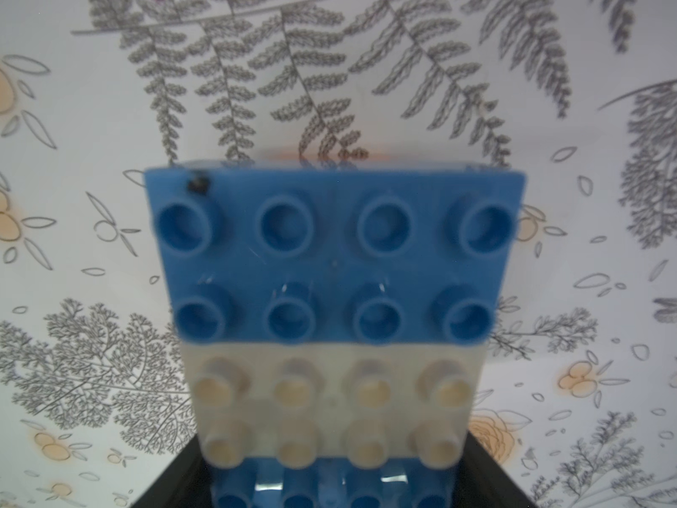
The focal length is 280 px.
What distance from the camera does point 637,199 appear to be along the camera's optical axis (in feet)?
0.272

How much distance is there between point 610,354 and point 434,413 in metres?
0.079

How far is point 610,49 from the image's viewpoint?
6.9cm

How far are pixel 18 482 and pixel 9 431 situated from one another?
0.028 meters

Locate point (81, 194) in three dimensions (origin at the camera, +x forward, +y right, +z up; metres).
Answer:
(0.074, -0.069, 0.015)

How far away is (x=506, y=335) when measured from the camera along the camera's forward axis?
0.097 meters

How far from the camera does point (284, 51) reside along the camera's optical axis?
65mm

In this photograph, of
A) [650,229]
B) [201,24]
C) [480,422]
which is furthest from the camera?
[480,422]

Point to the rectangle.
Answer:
(335, 263)

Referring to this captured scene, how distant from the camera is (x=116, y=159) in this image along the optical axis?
0.071 m

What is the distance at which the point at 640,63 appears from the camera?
7.1 cm

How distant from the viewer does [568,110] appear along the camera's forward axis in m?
0.074

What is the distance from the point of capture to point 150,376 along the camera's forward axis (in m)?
0.095

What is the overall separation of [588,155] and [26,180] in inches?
5.85

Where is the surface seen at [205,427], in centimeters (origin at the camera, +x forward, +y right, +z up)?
(6.5, -3.1, -3.8)

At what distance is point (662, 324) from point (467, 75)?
0.339ft

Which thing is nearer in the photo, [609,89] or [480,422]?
[609,89]

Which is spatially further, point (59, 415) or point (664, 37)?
point (59, 415)
